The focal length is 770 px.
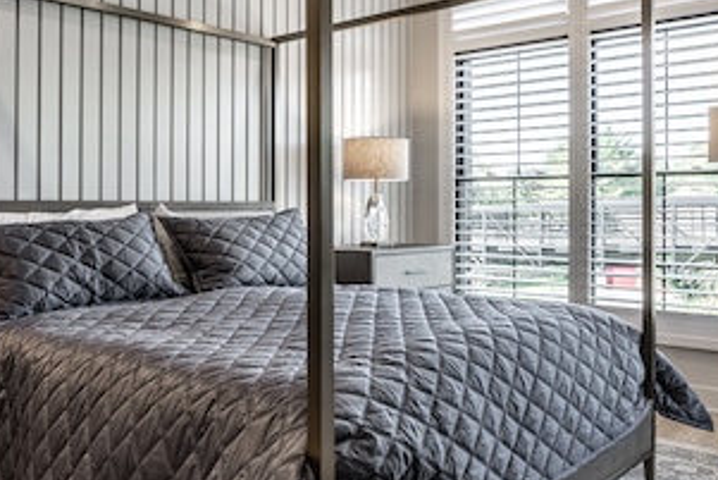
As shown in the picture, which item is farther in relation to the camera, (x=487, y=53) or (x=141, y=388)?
(x=487, y=53)

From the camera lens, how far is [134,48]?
3465 mm

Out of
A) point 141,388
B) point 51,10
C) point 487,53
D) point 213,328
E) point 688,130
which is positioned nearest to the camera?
point 141,388

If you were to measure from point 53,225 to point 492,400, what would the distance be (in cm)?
171

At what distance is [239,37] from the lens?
393 centimetres

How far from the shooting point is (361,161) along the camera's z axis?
4.30 m

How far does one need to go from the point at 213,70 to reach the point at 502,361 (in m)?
2.42

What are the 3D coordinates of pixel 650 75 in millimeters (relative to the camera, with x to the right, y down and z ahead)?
(1000, -575, 2775)

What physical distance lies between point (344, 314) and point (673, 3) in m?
2.70

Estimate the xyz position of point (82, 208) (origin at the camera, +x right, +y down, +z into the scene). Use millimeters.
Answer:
(-1191, -133, 3225)

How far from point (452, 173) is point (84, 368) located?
11.0ft

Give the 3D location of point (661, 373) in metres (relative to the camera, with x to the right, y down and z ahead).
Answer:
(1.06, 0.47, 2.88)

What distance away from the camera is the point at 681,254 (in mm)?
4129

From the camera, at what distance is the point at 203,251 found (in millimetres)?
3258

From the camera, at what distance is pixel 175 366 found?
71.7 inches

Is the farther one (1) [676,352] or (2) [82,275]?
(1) [676,352]

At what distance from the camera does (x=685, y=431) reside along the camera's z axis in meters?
3.74

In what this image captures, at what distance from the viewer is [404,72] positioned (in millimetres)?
5097

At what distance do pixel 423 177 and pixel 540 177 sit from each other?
0.82 metres

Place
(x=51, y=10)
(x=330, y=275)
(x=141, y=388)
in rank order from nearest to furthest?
(x=330, y=275) < (x=141, y=388) < (x=51, y=10)

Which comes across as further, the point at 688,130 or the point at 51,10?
the point at 688,130

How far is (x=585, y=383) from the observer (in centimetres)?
238

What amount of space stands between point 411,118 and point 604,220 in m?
1.43
